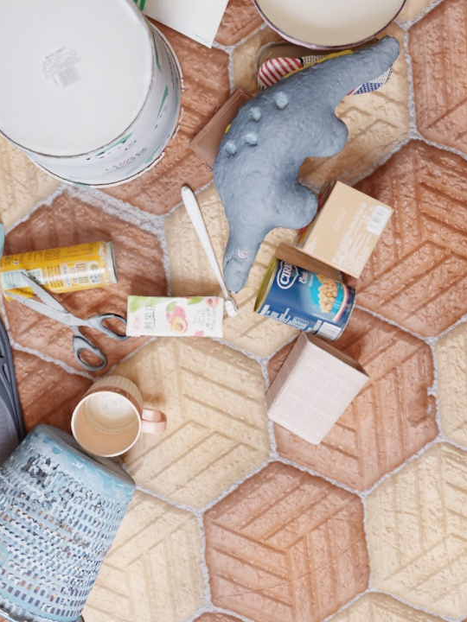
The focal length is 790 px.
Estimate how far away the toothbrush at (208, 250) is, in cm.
102.4
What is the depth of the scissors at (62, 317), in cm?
101.0
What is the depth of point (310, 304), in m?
0.963
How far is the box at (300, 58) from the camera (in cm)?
95.8
